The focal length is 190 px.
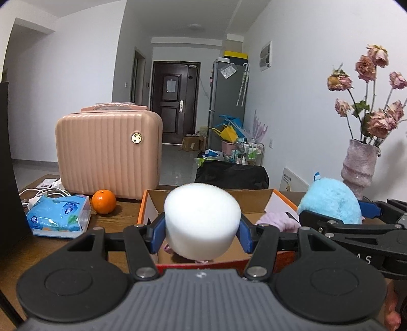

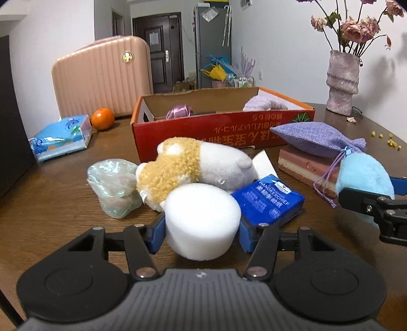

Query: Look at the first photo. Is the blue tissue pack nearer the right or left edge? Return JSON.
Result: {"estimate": "left"}
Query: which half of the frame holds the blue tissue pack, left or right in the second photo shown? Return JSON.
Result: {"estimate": "left"}
